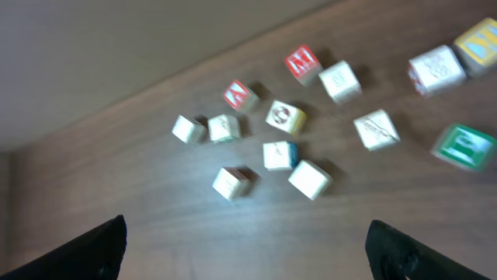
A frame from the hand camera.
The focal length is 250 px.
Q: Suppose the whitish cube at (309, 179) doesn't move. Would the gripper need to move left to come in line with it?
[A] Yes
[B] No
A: [B]
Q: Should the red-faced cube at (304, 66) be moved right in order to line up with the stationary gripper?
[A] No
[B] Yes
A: [A]
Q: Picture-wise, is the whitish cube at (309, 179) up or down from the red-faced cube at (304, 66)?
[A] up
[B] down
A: [B]
